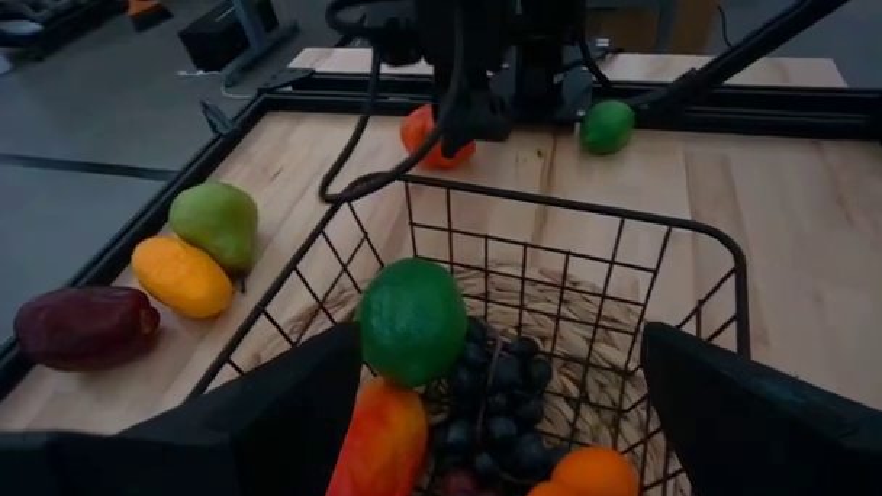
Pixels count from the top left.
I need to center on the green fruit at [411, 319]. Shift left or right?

left

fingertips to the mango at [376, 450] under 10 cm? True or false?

false

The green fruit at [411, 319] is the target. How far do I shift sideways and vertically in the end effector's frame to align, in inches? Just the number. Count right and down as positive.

[-1.7, 2.5]

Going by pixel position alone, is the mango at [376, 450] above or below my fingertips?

below

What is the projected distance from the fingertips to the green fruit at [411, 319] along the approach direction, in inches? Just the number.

5.6

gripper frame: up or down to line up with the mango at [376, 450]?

down

